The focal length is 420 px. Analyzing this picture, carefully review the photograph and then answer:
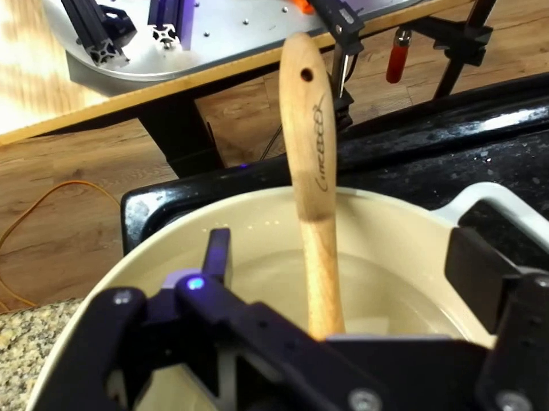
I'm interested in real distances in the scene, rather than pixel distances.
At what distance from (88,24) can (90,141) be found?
3.757ft

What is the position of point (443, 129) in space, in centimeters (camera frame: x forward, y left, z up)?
(33.1, -13.2, 6.0)

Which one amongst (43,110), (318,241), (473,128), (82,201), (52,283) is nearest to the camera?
(318,241)

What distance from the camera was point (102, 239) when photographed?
131.3cm

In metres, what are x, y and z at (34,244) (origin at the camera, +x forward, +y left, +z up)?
(1.326, 0.769, -0.124)

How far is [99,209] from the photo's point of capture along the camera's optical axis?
4.426 ft

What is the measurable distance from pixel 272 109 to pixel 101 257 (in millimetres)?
734

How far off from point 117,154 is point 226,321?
143.2 centimetres

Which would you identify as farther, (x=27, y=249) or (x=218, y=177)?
(x=27, y=249)

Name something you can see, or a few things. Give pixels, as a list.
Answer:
- clear water (399, 297)

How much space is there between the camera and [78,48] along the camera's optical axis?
0.410 meters

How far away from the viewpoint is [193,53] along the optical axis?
1.313ft

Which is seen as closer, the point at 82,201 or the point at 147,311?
the point at 147,311

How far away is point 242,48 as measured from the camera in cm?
39.9

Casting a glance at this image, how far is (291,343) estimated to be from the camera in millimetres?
87

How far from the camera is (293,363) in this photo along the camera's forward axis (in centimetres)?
8.0

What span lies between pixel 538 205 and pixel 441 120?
0.310 feet

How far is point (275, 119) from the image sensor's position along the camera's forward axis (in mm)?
1413
